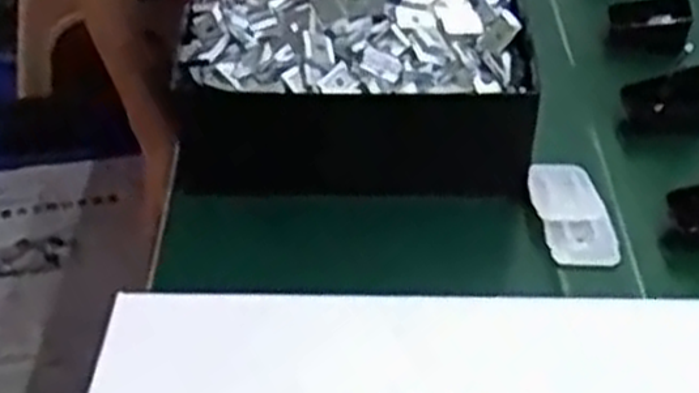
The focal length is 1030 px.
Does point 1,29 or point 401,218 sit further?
point 1,29

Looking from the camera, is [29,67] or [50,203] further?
[29,67]

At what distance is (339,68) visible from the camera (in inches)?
26.57

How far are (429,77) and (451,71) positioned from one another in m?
0.017

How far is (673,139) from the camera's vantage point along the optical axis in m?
0.765

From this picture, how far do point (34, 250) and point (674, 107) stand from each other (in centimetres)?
74.5

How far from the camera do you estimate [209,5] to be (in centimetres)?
72.6

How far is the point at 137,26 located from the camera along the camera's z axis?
1155mm

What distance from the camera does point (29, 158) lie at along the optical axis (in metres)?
1.232

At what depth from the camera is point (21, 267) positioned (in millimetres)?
1146

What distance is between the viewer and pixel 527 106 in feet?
2.159

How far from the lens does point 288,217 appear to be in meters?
0.694

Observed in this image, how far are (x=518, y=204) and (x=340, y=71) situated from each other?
14.6 cm

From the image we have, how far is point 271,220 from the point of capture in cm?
69.4

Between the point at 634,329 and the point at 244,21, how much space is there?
0.478 meters

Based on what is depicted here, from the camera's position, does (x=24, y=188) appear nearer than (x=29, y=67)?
Yes

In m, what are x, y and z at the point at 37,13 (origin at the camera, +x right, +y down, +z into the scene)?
(-0.428, -0.251, 1.442)

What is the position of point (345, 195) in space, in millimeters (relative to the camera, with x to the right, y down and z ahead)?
(-3, -1, 697)

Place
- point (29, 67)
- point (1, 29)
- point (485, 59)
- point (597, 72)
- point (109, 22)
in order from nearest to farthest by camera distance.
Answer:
1. point (485, 59)
2. point (597, 72)
3. point (109, 22)
4. point (29, 67)
5. point (1, 29)

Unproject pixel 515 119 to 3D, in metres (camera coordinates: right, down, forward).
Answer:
(0.108, -0.050, 0.666)

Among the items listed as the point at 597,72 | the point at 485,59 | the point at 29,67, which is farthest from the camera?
the point at 29,67

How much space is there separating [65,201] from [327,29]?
0.610 meters

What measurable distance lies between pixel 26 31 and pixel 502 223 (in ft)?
3.306
